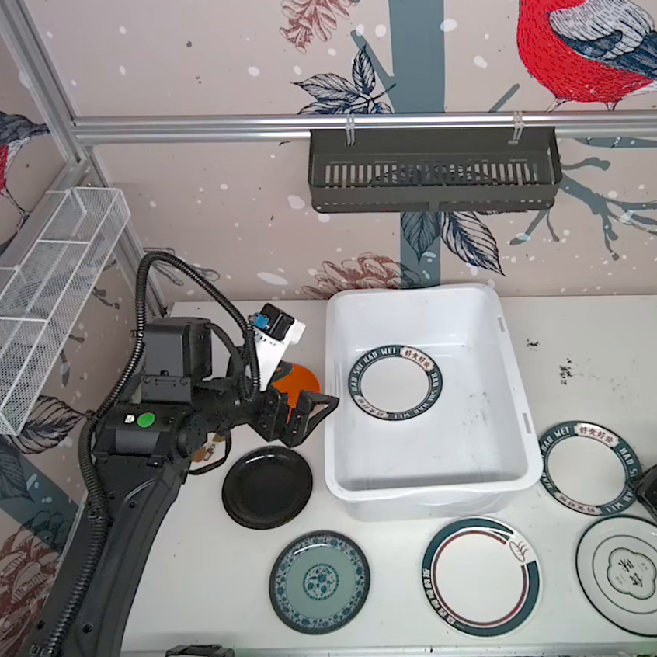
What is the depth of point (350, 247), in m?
1.17
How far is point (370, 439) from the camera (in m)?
1.01
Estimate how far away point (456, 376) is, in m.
1.10
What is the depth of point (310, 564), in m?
0.87
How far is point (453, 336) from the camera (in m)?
1.16
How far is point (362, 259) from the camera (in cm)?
119.6
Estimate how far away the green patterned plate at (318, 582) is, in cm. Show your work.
Opposite edges: (282, 546), (355, 619)
True size: about 15.6 cm
Size in pixels = sqrt((355 - 282)^2 + (619 - 546)^2) = 103 px
Focal length: about 560 px
Distance from the camera = focal length * true size / size in pixels = 560 * 15.6 / 103 = 84.8 cm
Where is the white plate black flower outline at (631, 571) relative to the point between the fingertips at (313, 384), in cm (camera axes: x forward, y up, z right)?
12.4, -29.3, 46.8
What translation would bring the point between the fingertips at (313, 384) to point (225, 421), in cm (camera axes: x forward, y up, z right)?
-12.4, -3.4, -7.7
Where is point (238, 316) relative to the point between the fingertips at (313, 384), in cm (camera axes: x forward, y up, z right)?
-11.8, 8.1, -6.4
